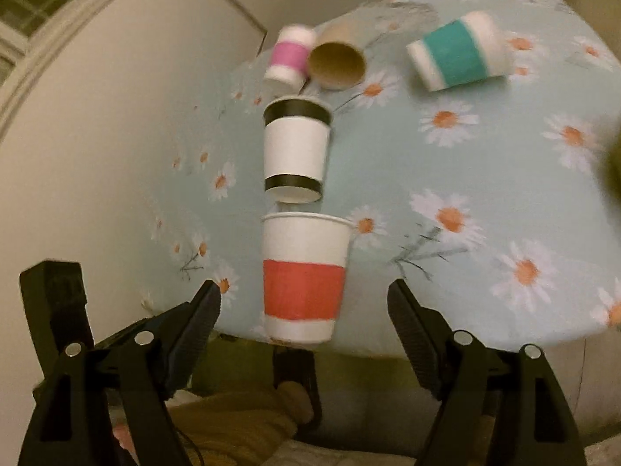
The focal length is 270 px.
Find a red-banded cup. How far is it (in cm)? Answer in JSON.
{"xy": [306, 248], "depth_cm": 18.2}
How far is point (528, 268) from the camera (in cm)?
13.8
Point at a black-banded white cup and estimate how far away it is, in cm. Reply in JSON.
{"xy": [299, 121], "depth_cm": 24.0}
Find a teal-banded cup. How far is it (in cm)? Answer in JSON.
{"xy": [466, 50], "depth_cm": 16.6}
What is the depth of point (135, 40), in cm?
69.9
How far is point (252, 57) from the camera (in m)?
1.287
